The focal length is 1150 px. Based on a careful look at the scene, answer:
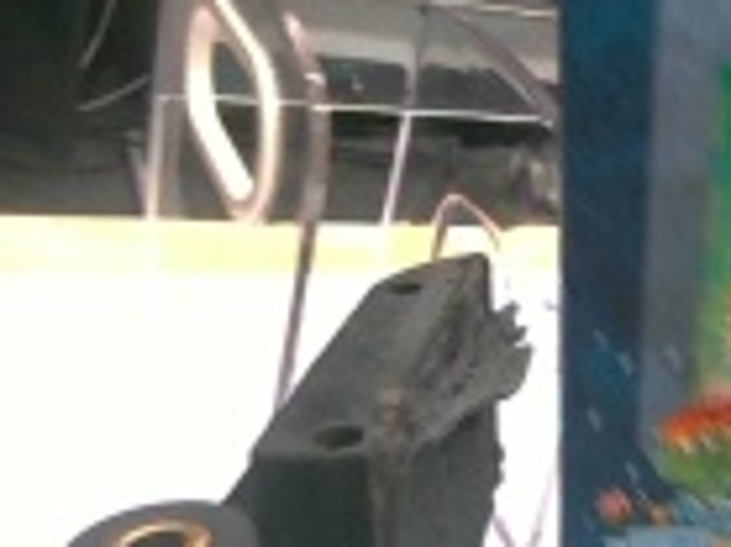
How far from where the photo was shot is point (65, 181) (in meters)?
1.945

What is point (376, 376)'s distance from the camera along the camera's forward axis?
0.088 metres

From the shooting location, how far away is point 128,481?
345mm

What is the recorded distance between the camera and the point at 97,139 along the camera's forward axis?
6.731 ft
